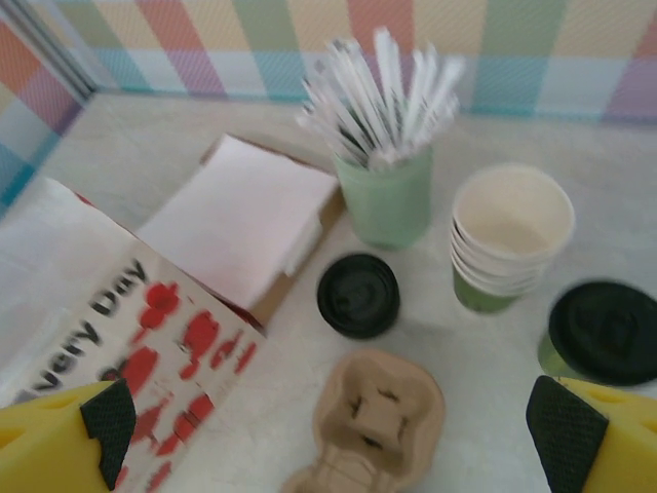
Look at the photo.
If the gripper heads right from where it is now, is it moving away from the black lid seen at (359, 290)? (yes/no)
No.
In the image, which vertical direction moves the gripper away from the cardboard cup holder seen at (380, 411)?
Up.
Quick check: if the gripper pushes 0.4 metres straight ahead, do the fingertips go beyond the cardboard cup holder seen at (380, 411)? (yes/no)
Yes.
what side of the cardboard cup holder seen at (380, 411) is the gripper on, horizontally speaking, in this image?
Left.
To drag the black lid across to the cardboard cup holder seen at (380, 411), does it go up or down in the image?
Down.
